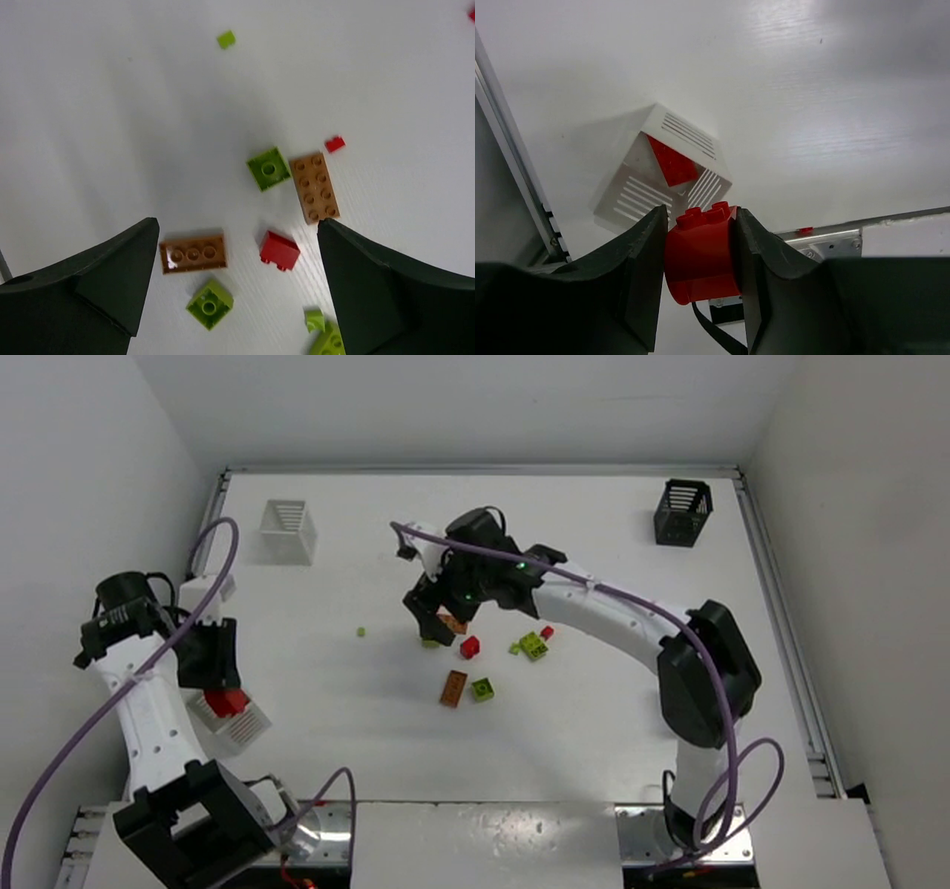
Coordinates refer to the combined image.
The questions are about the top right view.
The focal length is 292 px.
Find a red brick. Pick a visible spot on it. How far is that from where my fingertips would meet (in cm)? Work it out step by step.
Where the fingertips would meet: at (701, 214), depth ~ 14.9 cm
Red brick: at (698, 259), depth ~ 12.4 cm
Forward = object depth - fingertip depth = 12.4 - 14.9 = -2.5 cm
Right of the fingertips ~ 0.0 cm
Down from the fingertips ~ 1.6 cm
Distance = sqrt(forward**2 + right**2 + down**2) = sqrt((-2.5)**2 + 0.0**2 + 1.6**2) = 3.0 cm
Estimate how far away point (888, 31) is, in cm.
27.2
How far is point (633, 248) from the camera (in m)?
0.090
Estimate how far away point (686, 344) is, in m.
0.418
